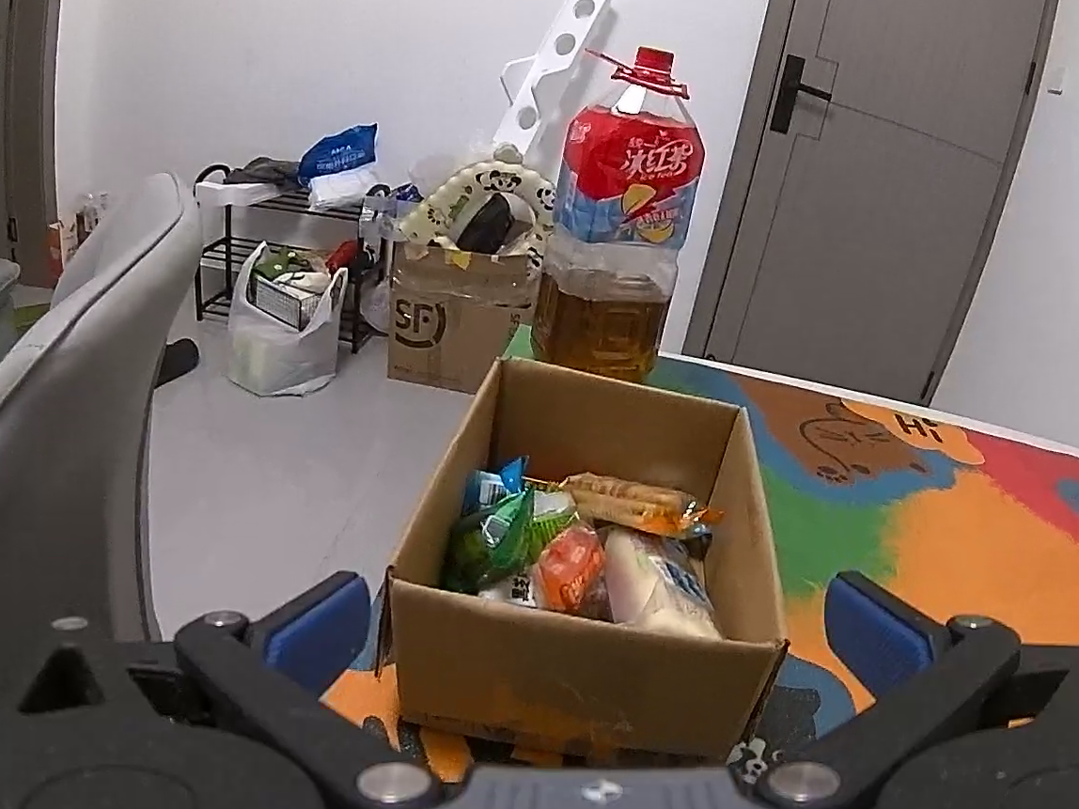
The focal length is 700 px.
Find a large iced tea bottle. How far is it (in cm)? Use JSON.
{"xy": [634, 155], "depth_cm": 50.6}
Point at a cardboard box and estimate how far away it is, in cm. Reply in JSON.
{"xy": [489, 669], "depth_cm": 25.7}
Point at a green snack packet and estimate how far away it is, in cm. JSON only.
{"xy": [489, 541], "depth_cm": 31.4}
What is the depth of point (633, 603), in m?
0.301
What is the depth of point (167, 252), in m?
0.357
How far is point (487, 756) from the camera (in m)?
0.287
